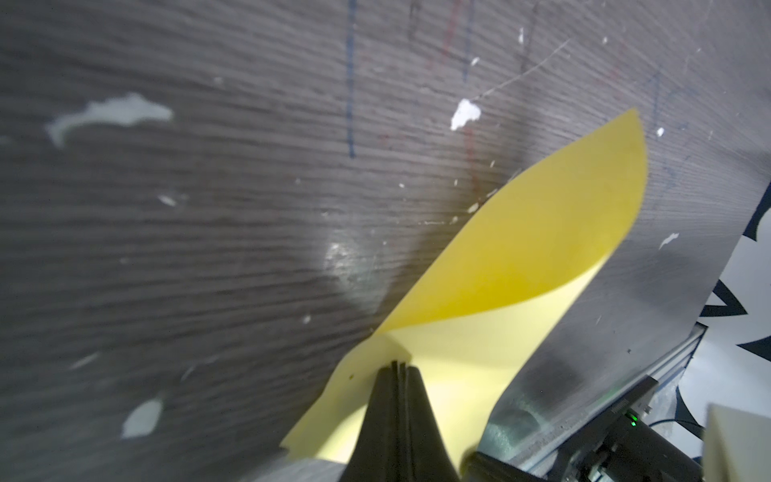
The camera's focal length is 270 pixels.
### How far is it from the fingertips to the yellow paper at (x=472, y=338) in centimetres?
3.6cm

